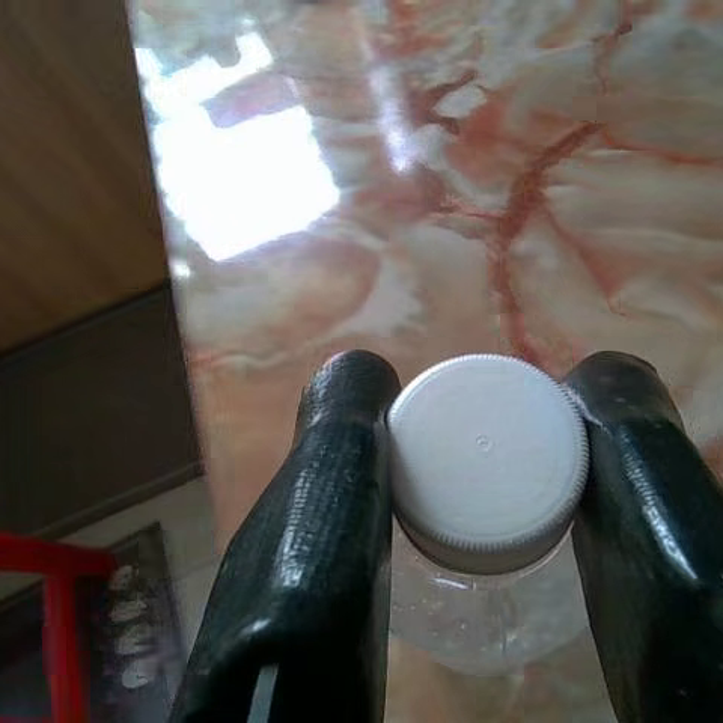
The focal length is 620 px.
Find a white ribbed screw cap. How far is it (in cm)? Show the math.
Location: (490, 445)
Opposite edges: (484, 354), (495, 572)
Span in the image = √((495 - 484)² + (572 - 354)²) = 218 px
Real span ≈ 3.1 cm
Depth = focal length × real span / span in the image = 620 × 3.1 / 218 = 8.8 cm
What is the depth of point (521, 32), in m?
0.36
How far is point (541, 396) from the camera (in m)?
0.09
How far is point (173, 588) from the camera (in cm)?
97.9
